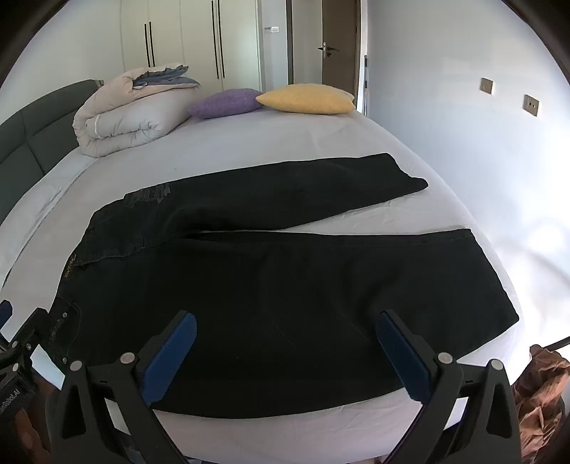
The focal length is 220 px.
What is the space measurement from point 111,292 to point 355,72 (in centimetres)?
343.9

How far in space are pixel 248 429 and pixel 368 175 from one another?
44.4cm

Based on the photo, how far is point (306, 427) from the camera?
14.4cm

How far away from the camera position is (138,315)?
21.6 centimetres

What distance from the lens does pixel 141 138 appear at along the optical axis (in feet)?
2.787

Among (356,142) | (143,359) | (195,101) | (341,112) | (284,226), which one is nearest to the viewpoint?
(143,359)

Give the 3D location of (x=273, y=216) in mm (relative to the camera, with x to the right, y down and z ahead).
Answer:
(-14, -42, 308)

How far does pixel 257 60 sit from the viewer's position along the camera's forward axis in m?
2.010

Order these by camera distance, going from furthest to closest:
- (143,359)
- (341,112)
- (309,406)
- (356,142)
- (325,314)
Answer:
1. (341,112)
2. (356,142)
3. (325,314)
4. (309,406)
5. (143,359)

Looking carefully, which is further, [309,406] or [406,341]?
[309,406]

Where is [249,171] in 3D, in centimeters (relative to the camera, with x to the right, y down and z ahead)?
(-7.0, -15.3, 42.7)

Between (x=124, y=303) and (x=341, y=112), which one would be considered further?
(x=341, y=112)

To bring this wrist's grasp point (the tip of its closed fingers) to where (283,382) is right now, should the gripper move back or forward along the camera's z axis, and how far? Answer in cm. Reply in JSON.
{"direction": "forward", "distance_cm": 4.0}

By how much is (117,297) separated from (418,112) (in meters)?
2.262

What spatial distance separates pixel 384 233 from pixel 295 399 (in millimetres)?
234

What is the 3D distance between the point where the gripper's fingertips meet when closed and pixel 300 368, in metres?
0.090

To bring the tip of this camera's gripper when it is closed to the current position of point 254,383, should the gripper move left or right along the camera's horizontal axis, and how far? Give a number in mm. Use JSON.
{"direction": "left", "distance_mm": 27}

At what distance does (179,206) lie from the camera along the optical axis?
14.16 inches

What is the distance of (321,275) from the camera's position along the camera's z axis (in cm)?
24.6

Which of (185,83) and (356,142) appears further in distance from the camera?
(185,83)

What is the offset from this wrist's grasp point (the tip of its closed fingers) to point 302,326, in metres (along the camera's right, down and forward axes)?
(0.018, 0.042, 0.076)

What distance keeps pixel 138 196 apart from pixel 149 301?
12.21 inches

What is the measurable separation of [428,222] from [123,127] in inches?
51.74

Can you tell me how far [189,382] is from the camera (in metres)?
0.167

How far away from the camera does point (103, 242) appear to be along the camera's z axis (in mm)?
316

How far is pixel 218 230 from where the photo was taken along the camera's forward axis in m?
0.310

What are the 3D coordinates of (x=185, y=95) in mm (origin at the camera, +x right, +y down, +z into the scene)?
(-606, -934, 1024)
